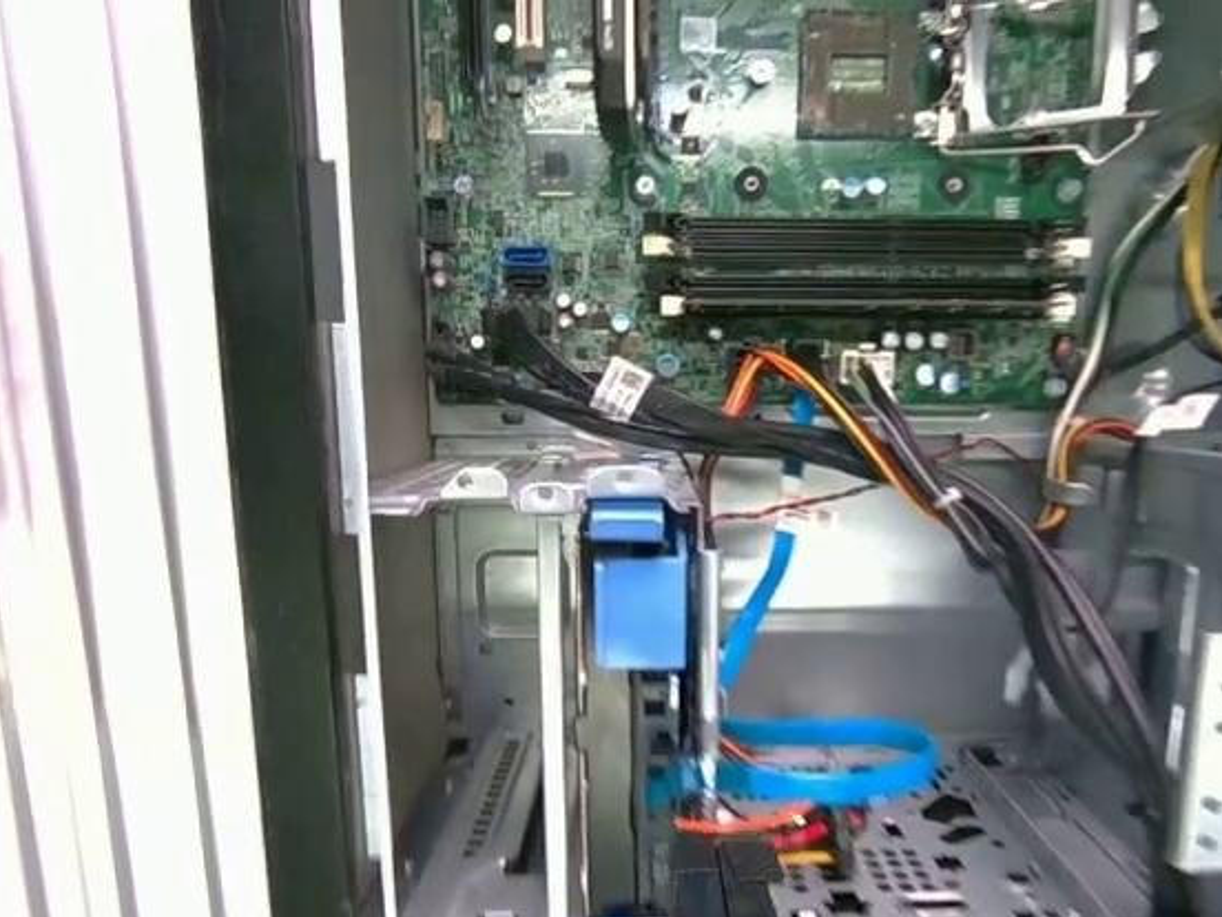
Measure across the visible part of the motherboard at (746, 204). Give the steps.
True size ≈ 24.4 cm
Endpoints: (423, 204), (1083, 204)
Size in the image = 1083 − 423 = 660 px
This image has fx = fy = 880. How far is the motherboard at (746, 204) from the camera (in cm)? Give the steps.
Depth = focal length × true size / size in the image = 880 × 24.4 / 660 = 32.5 cm
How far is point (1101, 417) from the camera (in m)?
0.347
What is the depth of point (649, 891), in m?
0.223
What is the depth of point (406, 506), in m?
0.201
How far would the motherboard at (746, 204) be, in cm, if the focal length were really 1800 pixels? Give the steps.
Depth = focal length × true size / size in the image = 1800 × 24.4 / 660 = 66.5 cm
